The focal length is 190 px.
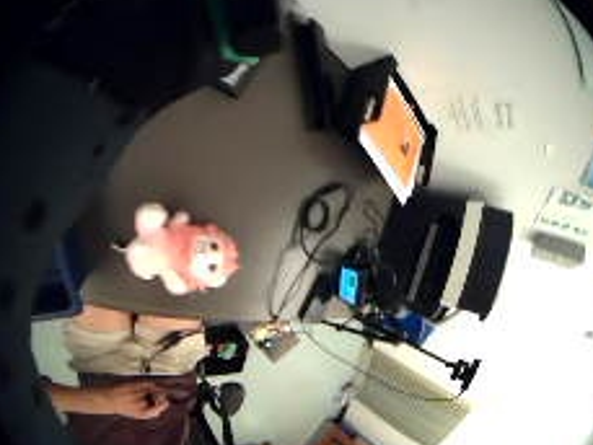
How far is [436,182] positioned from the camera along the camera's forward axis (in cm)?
91.1

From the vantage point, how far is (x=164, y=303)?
1.035ft

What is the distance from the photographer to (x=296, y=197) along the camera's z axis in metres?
0.46

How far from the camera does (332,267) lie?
0.57m

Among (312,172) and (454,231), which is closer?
(312,172)

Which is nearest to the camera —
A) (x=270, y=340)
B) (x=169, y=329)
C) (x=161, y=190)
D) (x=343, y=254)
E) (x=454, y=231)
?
(x=161, y=190)

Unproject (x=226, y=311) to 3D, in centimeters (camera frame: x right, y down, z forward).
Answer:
(-15.7, 19.6, 39.5)

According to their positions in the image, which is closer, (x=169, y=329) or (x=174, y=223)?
(x=174, y=223)

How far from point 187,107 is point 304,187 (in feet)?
0.98

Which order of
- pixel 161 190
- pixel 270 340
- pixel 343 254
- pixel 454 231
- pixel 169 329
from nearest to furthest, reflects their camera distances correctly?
pixel 161 190 → pixel 169 329 → pixel 343 254 → pixel 454 231 → pixel 270 340

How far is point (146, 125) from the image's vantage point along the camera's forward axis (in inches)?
10.29

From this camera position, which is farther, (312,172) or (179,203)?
(312,172)

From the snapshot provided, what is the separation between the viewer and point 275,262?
1.489 feet

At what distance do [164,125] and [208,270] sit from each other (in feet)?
0.85

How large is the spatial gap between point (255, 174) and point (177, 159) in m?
0.15

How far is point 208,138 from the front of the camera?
328 mm

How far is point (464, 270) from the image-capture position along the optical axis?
2.183 ft

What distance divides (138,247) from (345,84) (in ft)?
2.01

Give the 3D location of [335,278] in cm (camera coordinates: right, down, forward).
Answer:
(11.8, 17.0, 57.5)

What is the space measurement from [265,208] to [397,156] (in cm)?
39.3

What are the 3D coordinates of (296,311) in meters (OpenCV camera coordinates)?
(-0.002, 0.251, 0.516)

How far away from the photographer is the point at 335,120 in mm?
463

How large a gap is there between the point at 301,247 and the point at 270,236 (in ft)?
0.31
